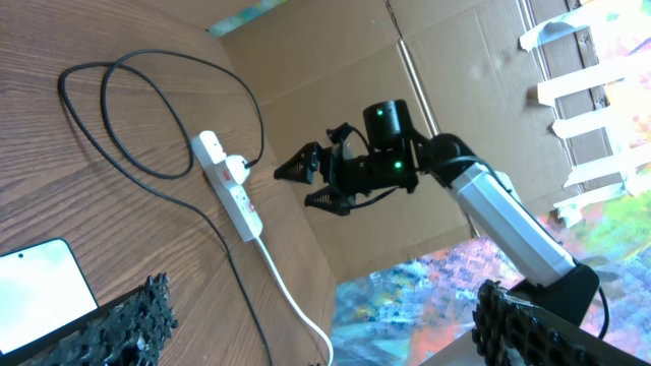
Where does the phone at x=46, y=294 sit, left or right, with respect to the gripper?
Left

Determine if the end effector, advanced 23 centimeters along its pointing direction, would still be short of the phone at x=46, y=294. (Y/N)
N

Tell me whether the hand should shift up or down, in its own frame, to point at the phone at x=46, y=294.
Down

